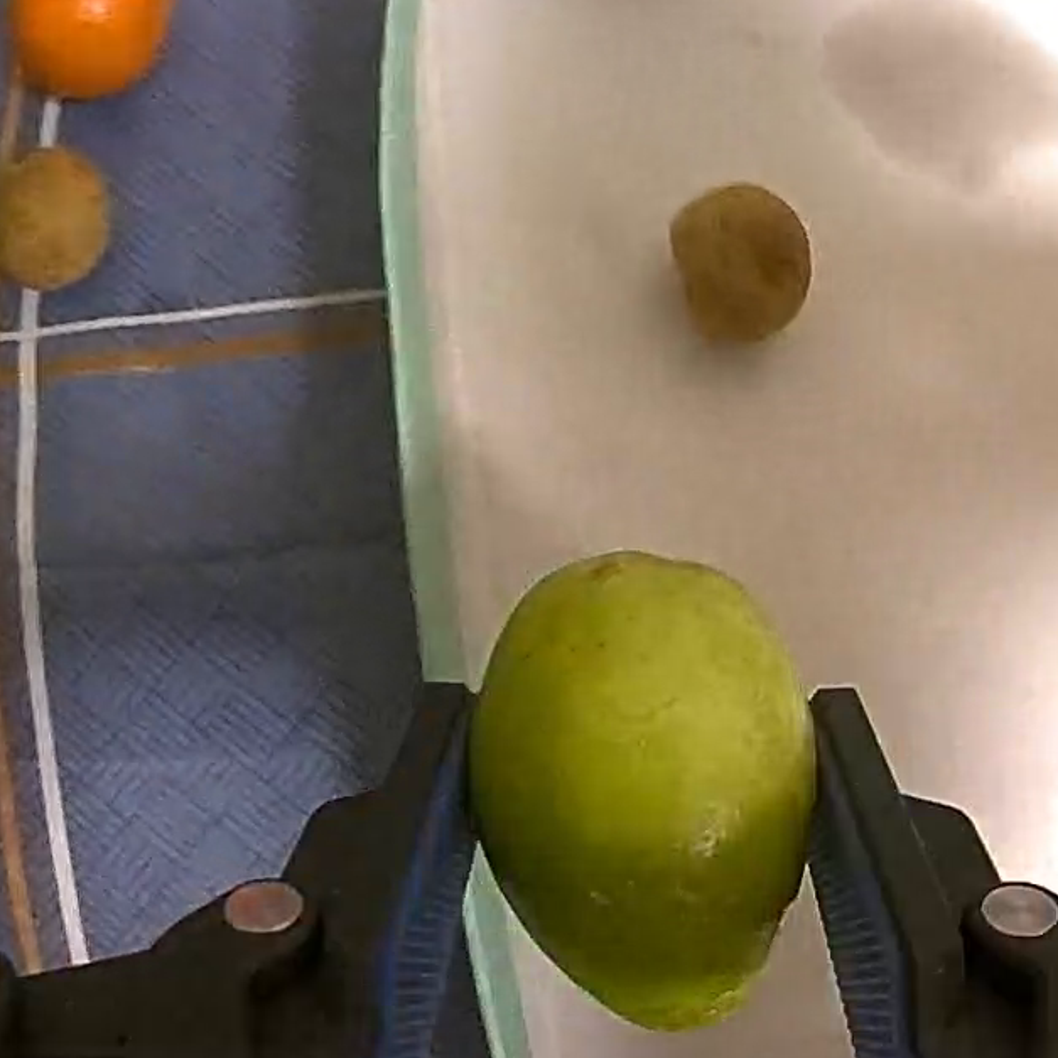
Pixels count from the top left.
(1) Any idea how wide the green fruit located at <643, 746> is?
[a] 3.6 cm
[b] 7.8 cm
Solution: a
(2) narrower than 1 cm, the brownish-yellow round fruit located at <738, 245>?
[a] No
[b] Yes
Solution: a
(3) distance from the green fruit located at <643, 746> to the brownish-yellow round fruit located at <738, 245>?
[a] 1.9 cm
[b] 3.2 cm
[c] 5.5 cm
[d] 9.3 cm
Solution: d
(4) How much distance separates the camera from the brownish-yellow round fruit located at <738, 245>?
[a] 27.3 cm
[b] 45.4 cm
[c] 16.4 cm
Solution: c
